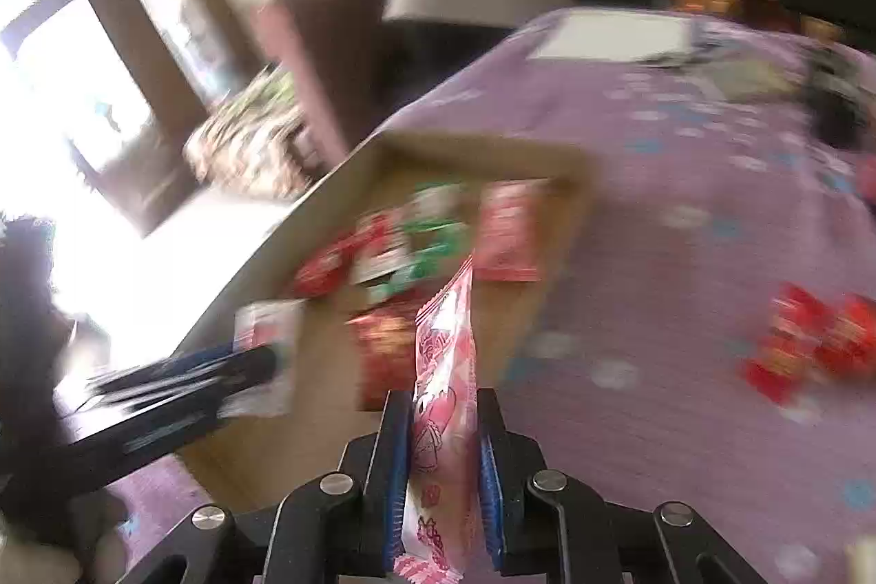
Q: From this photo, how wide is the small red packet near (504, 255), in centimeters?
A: approx. 3.6 centimeters
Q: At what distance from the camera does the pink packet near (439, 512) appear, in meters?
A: approx. 0.096 meters
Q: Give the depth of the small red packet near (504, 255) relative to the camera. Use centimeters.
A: approx. 25.3 centimeters
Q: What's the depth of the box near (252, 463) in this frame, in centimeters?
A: approx. 22.8 centimeters
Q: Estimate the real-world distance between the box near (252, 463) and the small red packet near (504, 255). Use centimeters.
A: approx. 20.1 centimeters
